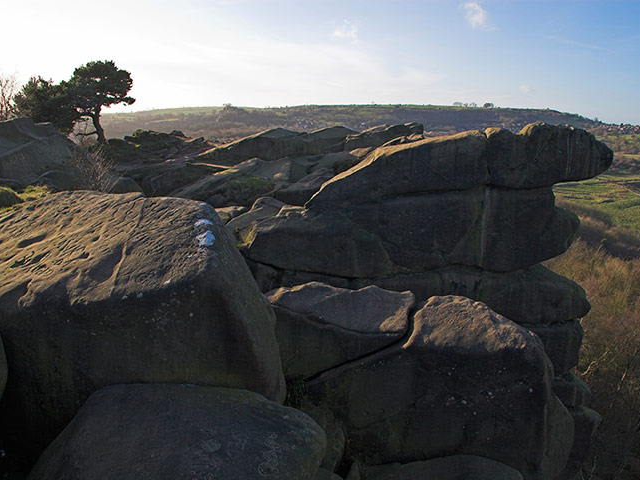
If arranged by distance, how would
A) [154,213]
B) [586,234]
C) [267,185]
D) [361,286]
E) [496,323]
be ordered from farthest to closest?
[586,234]
[267,185]
[361,286]
[496,323]
[154,213]

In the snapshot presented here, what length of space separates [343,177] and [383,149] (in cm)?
144

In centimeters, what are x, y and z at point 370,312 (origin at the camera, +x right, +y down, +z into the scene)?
(86, 123, 692)

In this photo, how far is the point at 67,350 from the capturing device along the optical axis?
4119mm

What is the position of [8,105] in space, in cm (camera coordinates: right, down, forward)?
(-2658, -1149, 3551)

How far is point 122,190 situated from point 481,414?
1361 centimetres

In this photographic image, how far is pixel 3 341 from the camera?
4.23 m

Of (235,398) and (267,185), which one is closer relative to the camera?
(235,398)

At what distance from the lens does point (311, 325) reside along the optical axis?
6602 millimetres

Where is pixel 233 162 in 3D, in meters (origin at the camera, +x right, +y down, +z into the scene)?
(-4.22, -3.80, 20.15)

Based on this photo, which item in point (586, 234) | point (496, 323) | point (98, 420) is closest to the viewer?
point (98, 420)

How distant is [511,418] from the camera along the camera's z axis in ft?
18.9

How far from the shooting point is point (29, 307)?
13.8ft

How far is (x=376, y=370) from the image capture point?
6.19 meters

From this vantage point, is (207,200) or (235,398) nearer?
(235,398)

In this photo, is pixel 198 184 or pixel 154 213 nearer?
pixel 154 213

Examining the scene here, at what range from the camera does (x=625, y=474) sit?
13.6 m

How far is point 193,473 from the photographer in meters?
3.19

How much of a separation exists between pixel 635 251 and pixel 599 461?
36258 mm

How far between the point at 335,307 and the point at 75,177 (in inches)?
518

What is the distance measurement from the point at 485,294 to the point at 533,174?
3.32 meters

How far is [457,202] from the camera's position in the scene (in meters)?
10.5

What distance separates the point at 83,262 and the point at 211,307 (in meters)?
1.64
